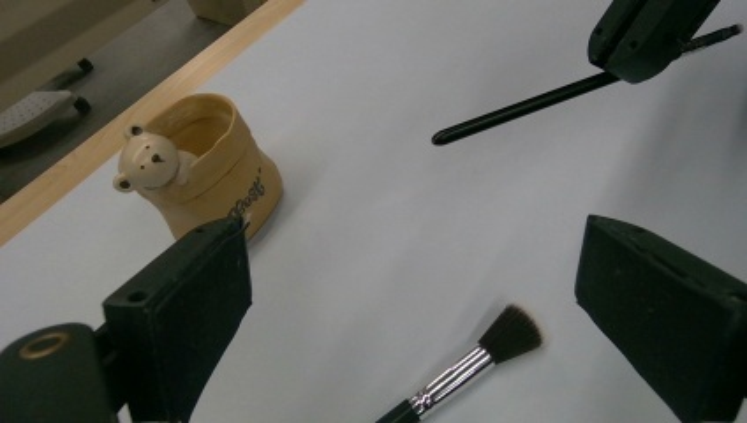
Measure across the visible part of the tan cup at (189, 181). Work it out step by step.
Real span ≈ 6.9 cm
Edges: (155, 205), (253, 139)
Span in pixels = √((253 - 155)² + (205 - 139)²) = 118 px
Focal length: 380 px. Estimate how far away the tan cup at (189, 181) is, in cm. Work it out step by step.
Depth = focal length × real span / span in pixels = 380 × 6.9 / 118 = 22.2 cm
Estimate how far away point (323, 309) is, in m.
0.231
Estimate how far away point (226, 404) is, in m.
0.210
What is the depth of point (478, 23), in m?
0.365
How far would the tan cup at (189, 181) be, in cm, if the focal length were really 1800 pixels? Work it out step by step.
Depth = focal length × real span / span in pixels = 1800 × 6.9 / 118 = 105.3 cm
